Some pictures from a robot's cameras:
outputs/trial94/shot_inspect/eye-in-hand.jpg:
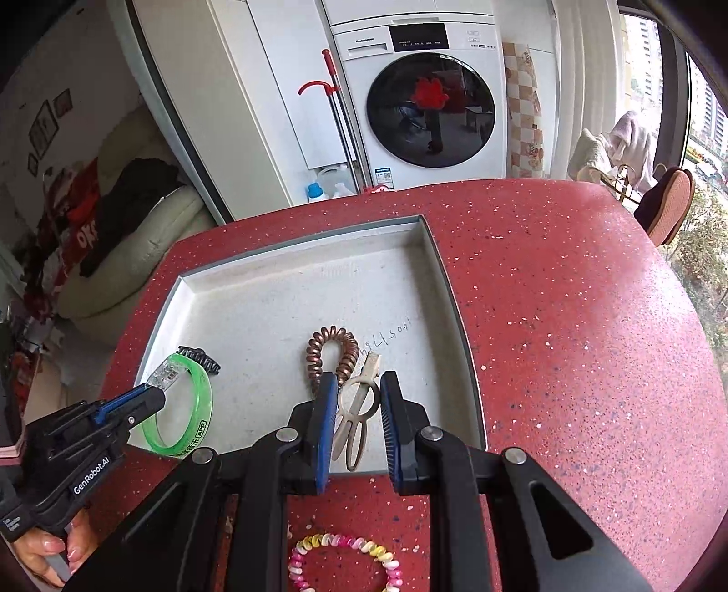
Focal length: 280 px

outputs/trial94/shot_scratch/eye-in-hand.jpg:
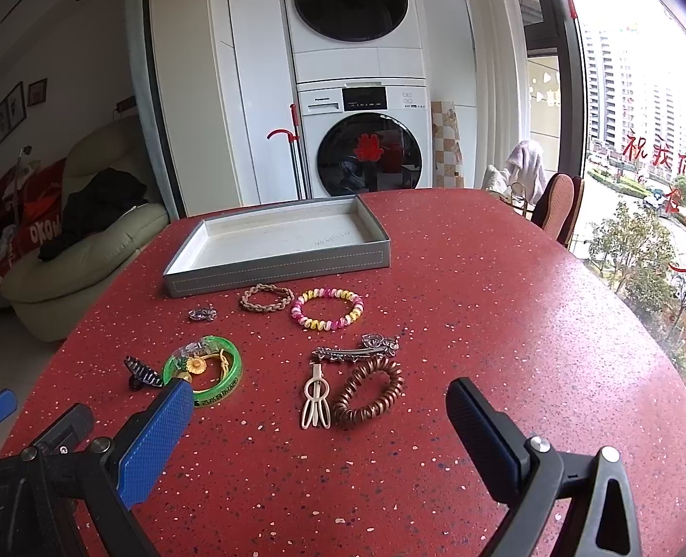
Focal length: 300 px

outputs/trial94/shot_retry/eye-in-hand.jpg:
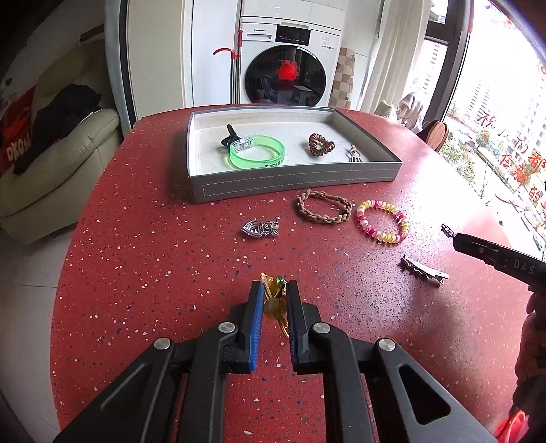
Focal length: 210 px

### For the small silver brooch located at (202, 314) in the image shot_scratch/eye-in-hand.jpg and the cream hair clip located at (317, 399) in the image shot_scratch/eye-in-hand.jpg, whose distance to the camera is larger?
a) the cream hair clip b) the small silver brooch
b

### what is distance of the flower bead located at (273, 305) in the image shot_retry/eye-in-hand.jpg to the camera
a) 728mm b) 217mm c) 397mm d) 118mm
d

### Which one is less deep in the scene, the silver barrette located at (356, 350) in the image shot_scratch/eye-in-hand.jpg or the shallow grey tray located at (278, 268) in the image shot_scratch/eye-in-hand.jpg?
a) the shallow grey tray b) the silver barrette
b

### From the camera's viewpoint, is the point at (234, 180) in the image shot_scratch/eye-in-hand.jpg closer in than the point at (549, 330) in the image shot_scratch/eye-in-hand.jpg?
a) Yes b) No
b

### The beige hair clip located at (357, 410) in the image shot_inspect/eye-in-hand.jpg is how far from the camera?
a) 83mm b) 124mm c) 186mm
b

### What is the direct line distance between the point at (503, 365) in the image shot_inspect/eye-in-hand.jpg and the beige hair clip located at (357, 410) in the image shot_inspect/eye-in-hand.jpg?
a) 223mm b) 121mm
b

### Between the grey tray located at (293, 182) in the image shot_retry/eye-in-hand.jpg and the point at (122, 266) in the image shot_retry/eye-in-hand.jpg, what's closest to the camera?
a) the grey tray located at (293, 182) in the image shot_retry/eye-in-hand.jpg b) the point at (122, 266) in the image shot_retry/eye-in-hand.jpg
b

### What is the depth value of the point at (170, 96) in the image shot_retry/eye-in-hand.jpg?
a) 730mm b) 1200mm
a

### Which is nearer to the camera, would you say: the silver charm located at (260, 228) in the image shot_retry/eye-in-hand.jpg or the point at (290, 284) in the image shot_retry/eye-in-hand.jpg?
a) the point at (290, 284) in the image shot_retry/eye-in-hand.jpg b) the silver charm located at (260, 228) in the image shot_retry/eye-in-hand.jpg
a

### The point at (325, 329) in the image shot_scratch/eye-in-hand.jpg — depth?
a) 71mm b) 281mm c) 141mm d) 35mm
b

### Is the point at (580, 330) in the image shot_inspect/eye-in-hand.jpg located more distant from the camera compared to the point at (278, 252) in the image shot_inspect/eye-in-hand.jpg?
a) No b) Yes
a

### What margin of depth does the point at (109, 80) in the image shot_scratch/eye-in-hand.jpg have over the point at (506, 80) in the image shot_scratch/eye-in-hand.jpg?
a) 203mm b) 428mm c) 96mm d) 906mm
b

